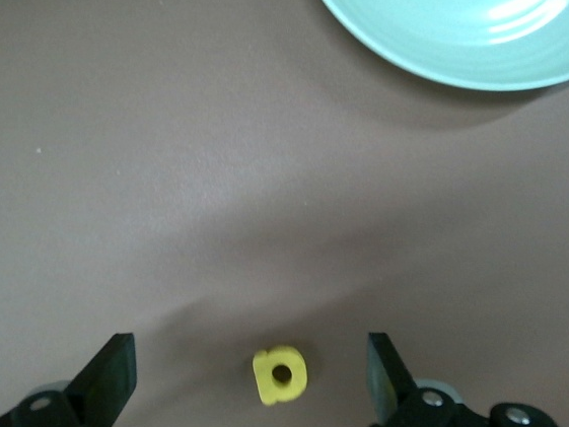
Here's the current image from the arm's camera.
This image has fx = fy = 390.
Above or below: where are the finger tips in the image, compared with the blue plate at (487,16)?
below
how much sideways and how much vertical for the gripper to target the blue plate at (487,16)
12 cm to the right, then 15 cm up
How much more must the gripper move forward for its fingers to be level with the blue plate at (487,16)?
about 5 cm
